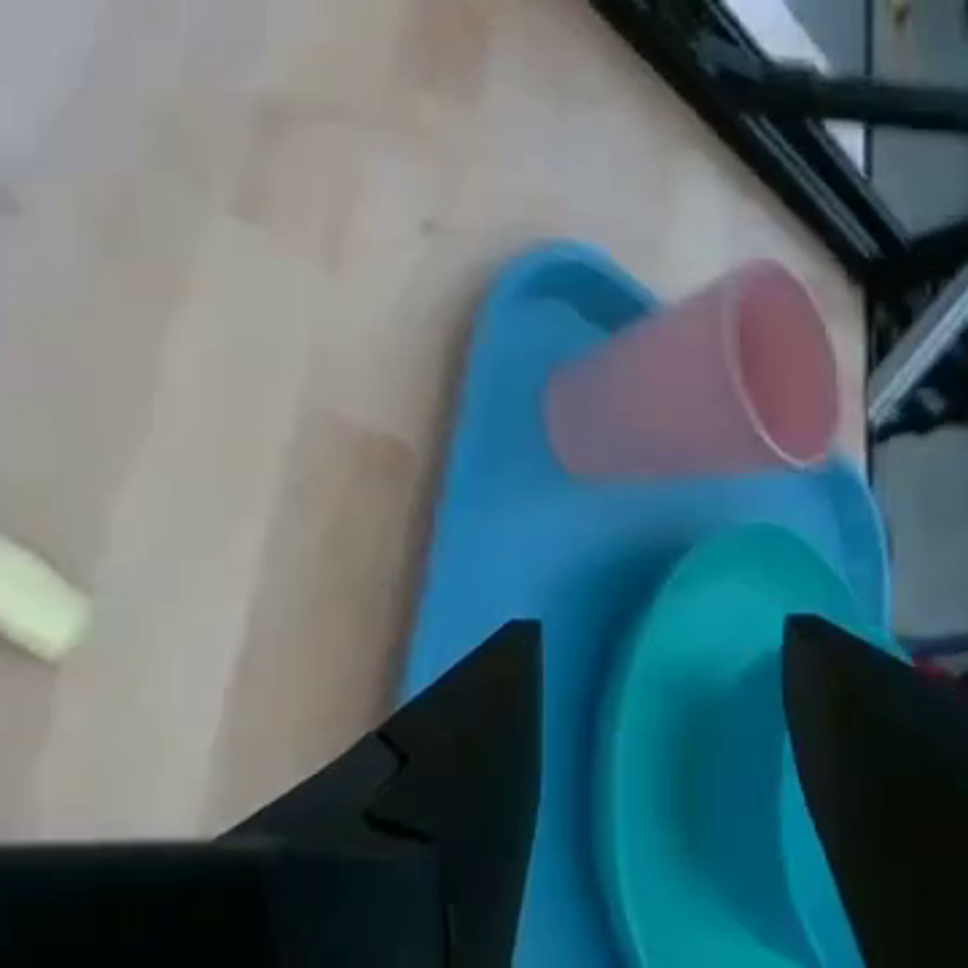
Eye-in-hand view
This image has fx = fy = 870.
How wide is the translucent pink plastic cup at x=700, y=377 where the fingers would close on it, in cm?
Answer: Probably around 6.8 centimeters.
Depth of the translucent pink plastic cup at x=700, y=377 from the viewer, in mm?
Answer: I'd estimate 319 millimeters.
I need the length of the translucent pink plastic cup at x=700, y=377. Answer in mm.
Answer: 115 millimeters.
